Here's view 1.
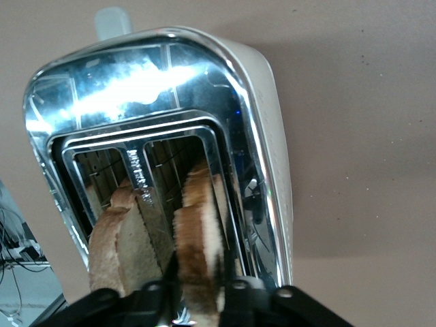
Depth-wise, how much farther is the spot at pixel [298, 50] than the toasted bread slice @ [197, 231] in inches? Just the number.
5
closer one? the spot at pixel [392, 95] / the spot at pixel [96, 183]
spot at pixel [96, 183]
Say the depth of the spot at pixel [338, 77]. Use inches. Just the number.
11
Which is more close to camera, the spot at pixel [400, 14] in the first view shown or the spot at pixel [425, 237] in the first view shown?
spot at pixel [400, 14] in the first view shown
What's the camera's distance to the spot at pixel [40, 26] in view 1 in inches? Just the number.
13
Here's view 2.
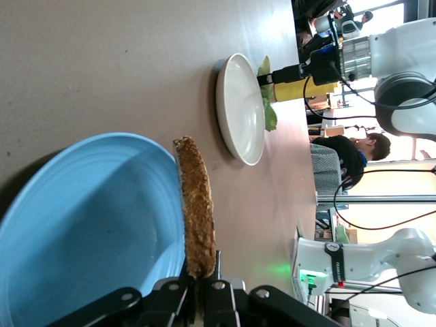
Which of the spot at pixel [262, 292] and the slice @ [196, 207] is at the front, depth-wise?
spot at pixel [262, 292]
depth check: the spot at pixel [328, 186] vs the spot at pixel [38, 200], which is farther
spot at pixel [328, 186]
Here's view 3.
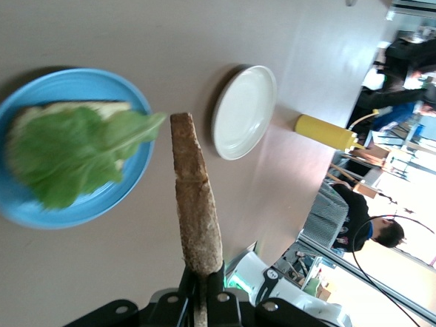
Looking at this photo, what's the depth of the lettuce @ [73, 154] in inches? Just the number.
13
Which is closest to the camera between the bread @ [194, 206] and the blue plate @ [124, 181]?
bread
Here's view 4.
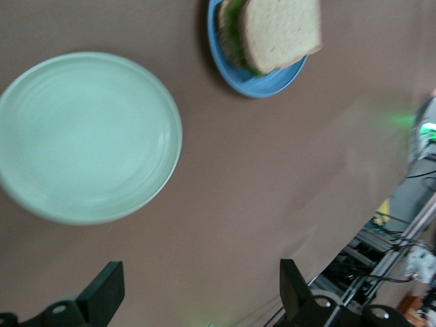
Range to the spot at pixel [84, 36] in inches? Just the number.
11
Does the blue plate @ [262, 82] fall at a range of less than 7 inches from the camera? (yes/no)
No
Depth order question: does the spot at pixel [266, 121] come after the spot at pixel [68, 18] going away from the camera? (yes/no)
Yes
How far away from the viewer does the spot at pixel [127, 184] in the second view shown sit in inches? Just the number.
10
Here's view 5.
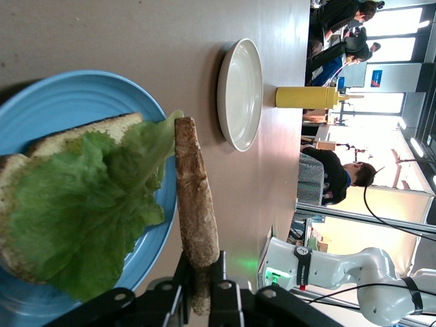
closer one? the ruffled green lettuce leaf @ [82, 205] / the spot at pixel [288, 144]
ruffled green lettuce leaf @ [82, 205]
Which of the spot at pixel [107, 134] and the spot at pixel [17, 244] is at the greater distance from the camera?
spot at pixel [107, 134]
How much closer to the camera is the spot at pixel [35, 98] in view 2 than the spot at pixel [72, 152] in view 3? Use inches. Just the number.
5
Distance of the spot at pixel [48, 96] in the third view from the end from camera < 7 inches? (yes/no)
No
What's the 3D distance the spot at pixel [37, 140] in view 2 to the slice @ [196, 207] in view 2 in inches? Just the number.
5
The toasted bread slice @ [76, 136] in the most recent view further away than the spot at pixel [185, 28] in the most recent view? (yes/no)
No
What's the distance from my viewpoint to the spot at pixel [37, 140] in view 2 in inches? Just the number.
7
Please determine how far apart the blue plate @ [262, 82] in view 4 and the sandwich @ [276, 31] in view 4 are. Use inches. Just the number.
4
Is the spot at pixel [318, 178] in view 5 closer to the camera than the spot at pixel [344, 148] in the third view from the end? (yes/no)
No
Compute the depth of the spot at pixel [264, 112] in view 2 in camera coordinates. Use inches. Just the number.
24
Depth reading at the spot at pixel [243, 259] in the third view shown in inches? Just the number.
40
